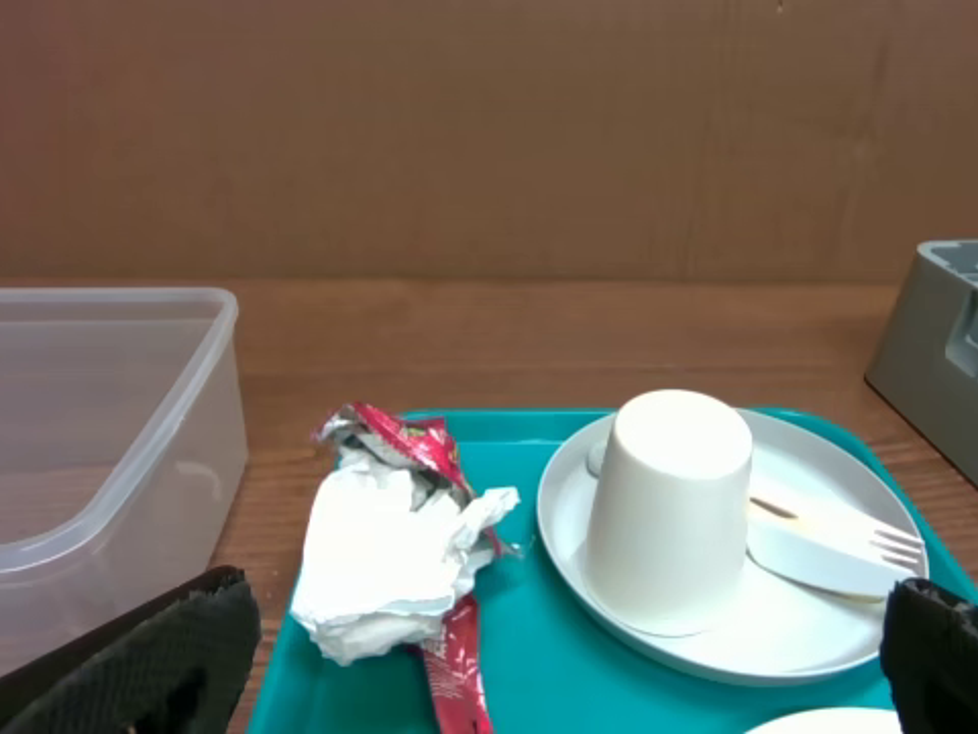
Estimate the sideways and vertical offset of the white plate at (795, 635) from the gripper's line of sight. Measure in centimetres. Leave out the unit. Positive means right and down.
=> [9.6, 15.4]
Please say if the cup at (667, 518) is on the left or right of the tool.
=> right
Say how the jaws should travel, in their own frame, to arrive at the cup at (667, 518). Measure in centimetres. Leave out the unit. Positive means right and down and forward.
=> [3.7, 9.2, 13.3]
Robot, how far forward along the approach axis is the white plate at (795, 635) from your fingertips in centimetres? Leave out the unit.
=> 13.3
